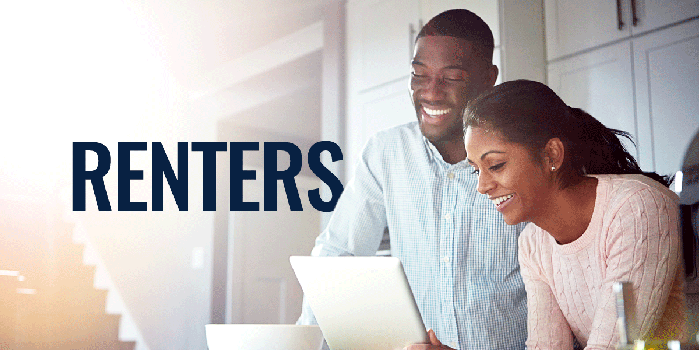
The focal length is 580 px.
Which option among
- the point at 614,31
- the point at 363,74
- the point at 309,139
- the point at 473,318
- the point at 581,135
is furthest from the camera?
the point at 309,139

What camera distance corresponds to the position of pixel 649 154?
2035 mm

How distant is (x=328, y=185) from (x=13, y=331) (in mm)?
2465

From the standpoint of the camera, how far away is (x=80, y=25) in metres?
3.91

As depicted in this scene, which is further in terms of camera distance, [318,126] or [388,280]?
[318,126]

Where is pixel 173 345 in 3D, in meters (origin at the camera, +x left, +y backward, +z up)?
(1.26, -4.14, -1.21)

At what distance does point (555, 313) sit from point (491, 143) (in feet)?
1.14

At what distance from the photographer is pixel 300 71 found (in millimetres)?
3844

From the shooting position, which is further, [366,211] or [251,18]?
[251,18]

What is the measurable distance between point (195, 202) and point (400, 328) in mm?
3674

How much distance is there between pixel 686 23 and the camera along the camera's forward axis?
197 centimetres

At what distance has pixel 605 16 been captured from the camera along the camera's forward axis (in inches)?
84.7

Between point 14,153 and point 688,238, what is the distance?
4.87m

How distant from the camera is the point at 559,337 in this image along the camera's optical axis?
1093 millimetres

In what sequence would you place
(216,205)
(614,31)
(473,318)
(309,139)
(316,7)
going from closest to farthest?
1. (473,318)
2. (614,31)
3. (316,7)
4. (216,205)
5. (309,139)

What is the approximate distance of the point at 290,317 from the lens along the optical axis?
15.2ft

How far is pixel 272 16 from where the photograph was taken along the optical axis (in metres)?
3.69

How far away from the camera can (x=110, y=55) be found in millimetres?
4301

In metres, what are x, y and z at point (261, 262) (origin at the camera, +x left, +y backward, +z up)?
(0.69, -4.50, -0.68)

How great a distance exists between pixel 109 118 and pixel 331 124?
2.32 metres

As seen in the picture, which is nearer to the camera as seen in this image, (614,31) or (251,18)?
(614,31)

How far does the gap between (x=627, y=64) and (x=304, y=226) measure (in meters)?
3.21

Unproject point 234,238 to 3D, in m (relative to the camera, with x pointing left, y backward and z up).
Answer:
(0.85, -4.30, -0.47)
